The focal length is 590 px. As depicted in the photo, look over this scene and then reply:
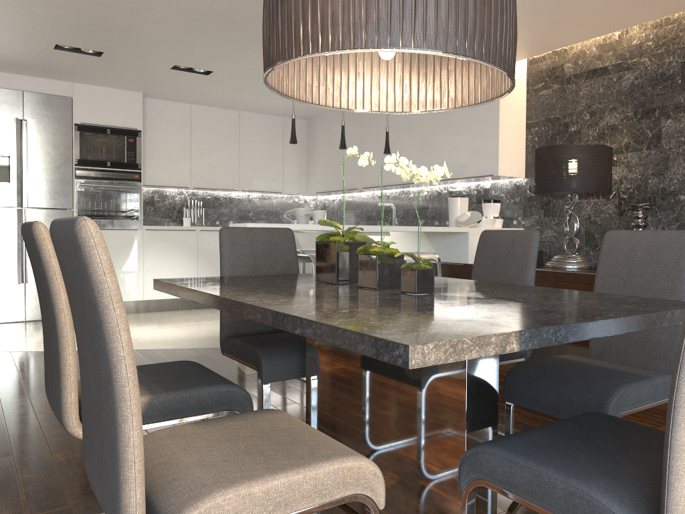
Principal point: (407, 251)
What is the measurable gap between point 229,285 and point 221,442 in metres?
0.81

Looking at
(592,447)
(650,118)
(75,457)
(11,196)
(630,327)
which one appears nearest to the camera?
(592,447)

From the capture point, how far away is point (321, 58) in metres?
1.62

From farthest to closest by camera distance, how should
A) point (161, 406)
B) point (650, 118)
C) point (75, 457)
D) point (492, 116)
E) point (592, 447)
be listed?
point (492, 116), point (650, 118), point (75, 457), point (161, 406), point (592, 447)

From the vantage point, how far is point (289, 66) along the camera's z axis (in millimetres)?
1699

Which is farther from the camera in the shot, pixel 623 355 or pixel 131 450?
pixel 623 355

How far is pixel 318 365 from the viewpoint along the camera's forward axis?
216 centimetres

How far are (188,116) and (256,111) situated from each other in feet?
2.81

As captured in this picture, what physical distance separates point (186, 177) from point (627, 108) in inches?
202

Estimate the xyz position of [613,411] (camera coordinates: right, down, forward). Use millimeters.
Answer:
(606, 471, 1733)

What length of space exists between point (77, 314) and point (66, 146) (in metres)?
6.04

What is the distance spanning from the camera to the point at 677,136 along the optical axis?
170 inches

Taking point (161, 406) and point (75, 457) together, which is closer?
point (161, 406)

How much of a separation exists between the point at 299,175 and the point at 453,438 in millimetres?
6913

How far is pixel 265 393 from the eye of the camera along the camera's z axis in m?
2.27

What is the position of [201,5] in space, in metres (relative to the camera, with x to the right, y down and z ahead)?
(-1.42, -1.70, 4.07)

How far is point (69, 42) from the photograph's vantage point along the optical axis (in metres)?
4.89

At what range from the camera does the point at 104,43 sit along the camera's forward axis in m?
4.90

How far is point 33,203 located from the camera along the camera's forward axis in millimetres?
6028

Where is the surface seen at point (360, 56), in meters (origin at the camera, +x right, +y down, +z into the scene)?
(-0.13, -0.53, 1.60)

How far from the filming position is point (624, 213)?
15.3 feet

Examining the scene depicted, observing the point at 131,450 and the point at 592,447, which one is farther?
the point at 592,447

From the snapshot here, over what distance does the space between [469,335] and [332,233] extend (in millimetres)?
1136
